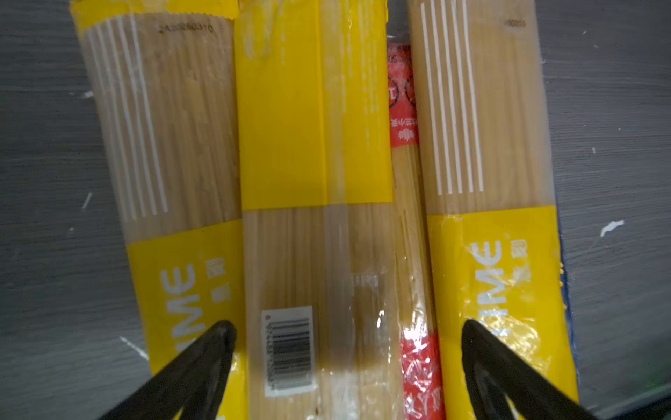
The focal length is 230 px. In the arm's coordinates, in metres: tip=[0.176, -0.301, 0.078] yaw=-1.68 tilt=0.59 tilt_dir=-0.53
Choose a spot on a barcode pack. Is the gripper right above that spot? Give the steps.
Barcode pack: pixel (315, 145)
Going straight down, the gripper lands at: (334, 321)
Gap right in the image ≈ -0.008 m
Gap up in the image ≈ 0.077 m
Image right, in the arm's axes = (cos(yaw), sin(yaw)) = (cos(-1.68), sin(-1.68)) = (-0.109, -0.994)
Image up, in the arm's axes = (-sin(yaw), cos(yaw)) = (0.994, -0.109)
Move = gap right × image right + gap up × image up = -0.008 × (-0.109, -0.994) + 0.077 × (0.994, -0.109) = (0.077, 0.000) m
Target = tip + move = (0.176, -0.301) + (0.077, 0.000) = (0.253, -0.301) m
Length of the move = √(0.077² + 0.000²) = 0.077 m
Lined up (within 0.02 m)? 0.077 ≥ 0.02, so no
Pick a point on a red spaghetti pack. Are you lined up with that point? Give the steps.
Red spaghetti pack: pixel (403, 109)
Going straight down, the gripper lands at: (334, 321)
Gap right in the image ≈ 0.043 m
Gap up in the image ≈ 0.102 m
Image right, in the arm's axes = (cos(yaw), sin(yaw)) = (cos(-1.68), sin(-1.68)) = (-0.109, -0.994)
Image up, in the arm's axes = (-sin(yaw), cos(yaw)) = (0.994, -0.109)
Move = gap right × image right + gap up × image up = 0.043 × (-0.109, -0.994) + 0.102 × (0.994, -0.109) = (0.097, -0.054) m
Target = tip + move = (0.176, -0.301) + (0.097, -0.054) = (0.273, -0.355) m
Length of the move = √(0.097² + (-0.054)²) = 0.111 m
Lined up (within 0.02 m)? 0.111 ≥ 0.02, so no
